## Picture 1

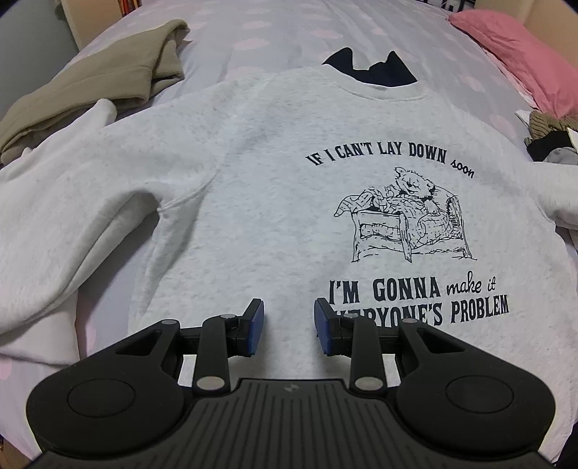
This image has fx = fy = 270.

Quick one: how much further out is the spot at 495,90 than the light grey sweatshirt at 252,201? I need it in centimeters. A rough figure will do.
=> 18 centimeters
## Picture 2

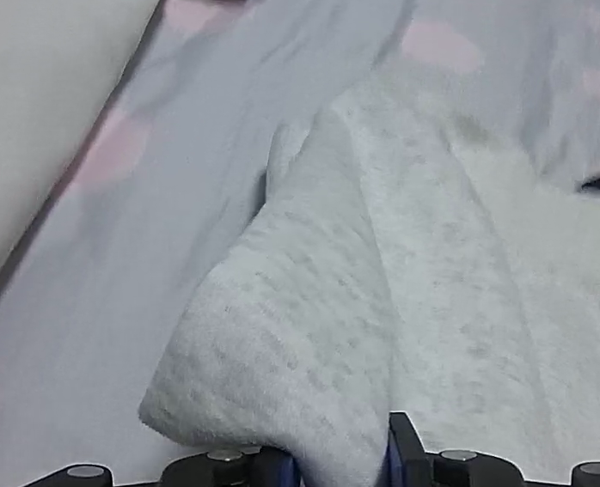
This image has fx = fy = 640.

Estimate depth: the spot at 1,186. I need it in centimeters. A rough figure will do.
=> 26 centimeters
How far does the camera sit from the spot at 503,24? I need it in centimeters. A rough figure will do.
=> 53 centimeters
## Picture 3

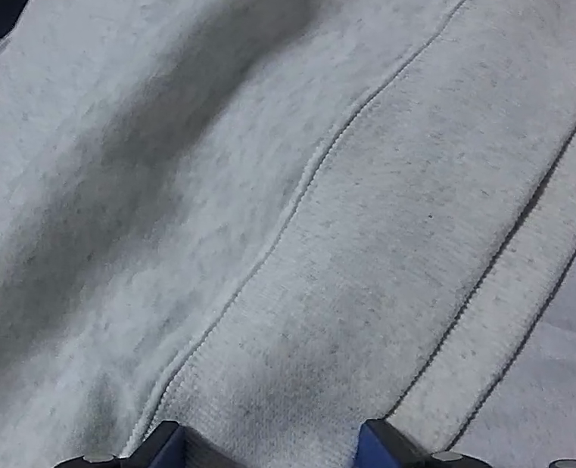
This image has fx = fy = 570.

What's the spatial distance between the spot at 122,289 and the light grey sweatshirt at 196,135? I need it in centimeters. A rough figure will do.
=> 7 centimeters
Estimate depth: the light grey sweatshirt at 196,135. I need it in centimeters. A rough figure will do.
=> 22 centimeters
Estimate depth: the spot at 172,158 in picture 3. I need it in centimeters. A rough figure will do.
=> 22 centimeters
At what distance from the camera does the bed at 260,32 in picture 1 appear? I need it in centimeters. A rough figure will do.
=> 43 centimeters
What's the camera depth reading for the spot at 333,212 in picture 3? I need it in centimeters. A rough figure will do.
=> 18 centimeters
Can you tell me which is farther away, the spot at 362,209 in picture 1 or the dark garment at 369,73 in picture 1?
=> the dark garment at 369,73 in picture 1
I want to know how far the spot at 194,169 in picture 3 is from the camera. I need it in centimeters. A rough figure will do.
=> 21 centimeters
